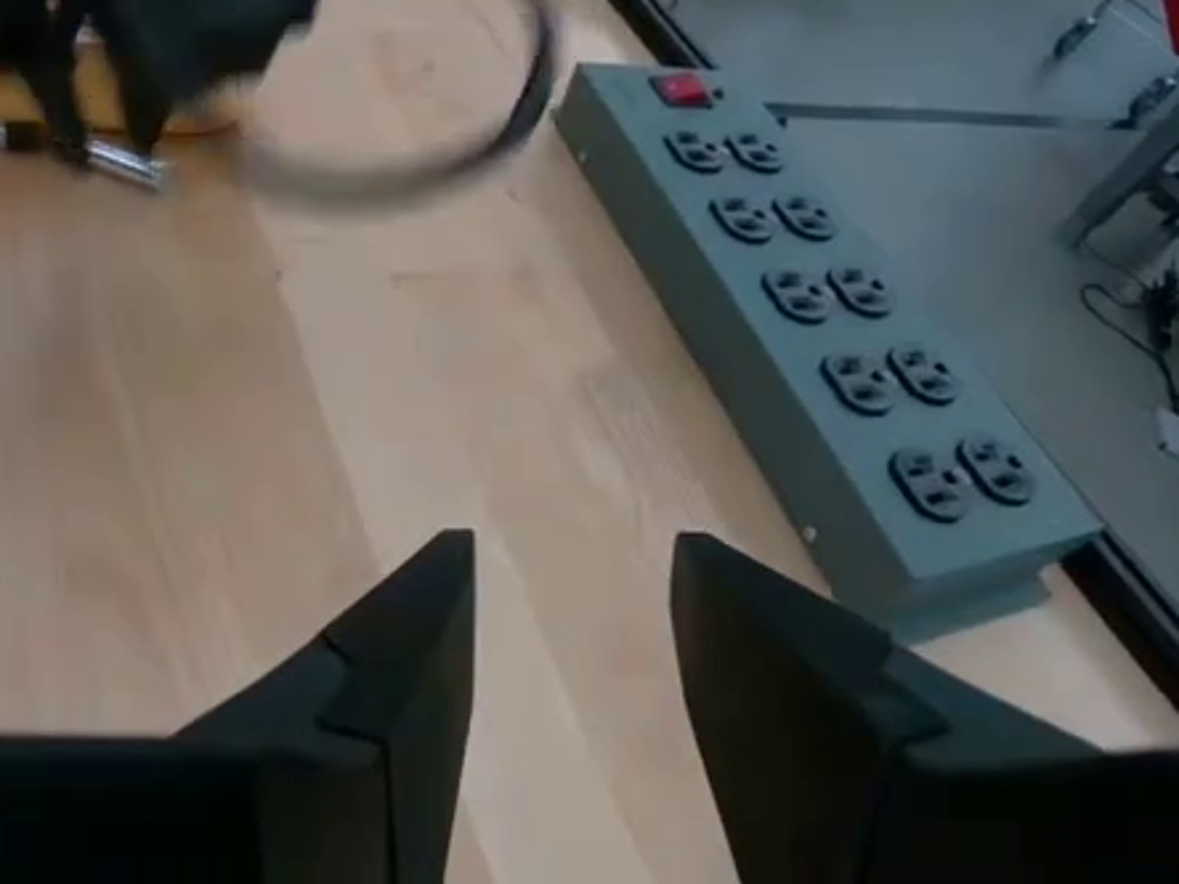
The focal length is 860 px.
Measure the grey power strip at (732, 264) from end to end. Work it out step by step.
Actual span: about 32.6 cm
Edges: (578, 72), (1008, 608)
Apparent span = sqrt((1008 - 578)^2 + (608 - 72)^2) = 687 px
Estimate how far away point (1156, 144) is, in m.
2.271
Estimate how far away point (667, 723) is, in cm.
28.4
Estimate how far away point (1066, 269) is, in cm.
231.1
